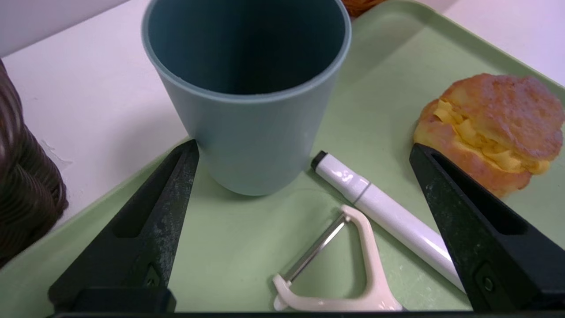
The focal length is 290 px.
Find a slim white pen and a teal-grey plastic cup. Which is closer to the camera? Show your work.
Slim white pen: pixel (397, 220), depth ≈ 16.5 cm
Teal-grey plastic cup: pixel (261, 133), depth ≈ 9.7 cm
Comparison: 9.7 < 16.5
Closer to the camera: teal-grey plastic cup
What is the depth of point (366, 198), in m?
0.171
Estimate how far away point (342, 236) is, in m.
0.173
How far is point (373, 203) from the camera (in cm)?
16.9
